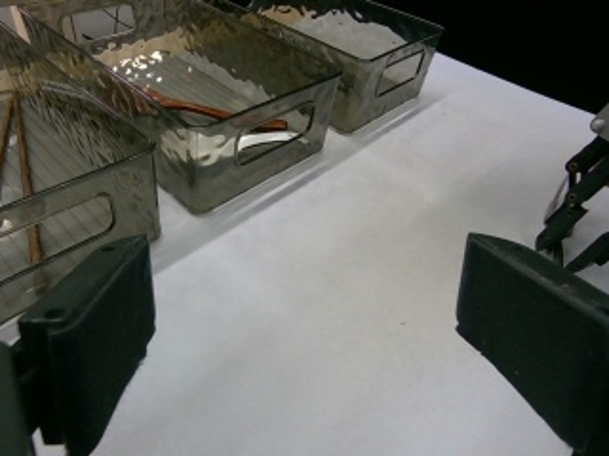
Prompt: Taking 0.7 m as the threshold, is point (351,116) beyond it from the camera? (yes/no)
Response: no

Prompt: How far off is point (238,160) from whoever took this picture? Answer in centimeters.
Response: 29.8 cm

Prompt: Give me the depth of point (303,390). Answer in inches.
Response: 8.8 in

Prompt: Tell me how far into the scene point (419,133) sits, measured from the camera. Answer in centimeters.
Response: 43.8 cm

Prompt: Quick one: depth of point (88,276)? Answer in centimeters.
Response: 7.4 cm

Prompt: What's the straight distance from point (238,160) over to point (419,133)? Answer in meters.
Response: 0.222 m

